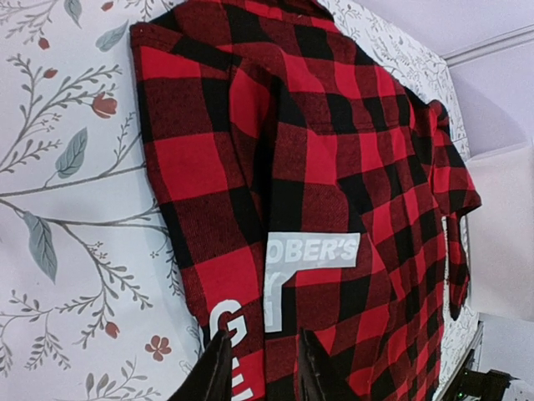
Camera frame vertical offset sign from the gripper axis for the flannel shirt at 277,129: Up.
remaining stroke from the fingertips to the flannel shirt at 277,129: 4.4 in.
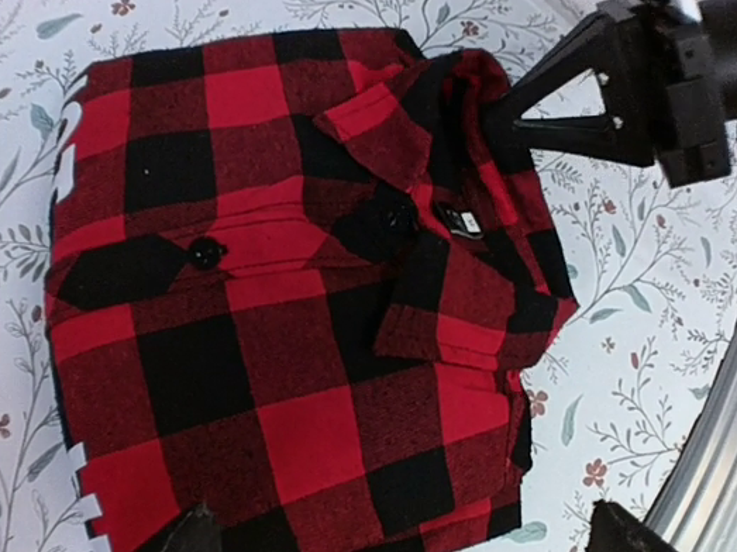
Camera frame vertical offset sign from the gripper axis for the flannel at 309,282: Up.
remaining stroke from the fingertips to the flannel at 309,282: 4.1 in.
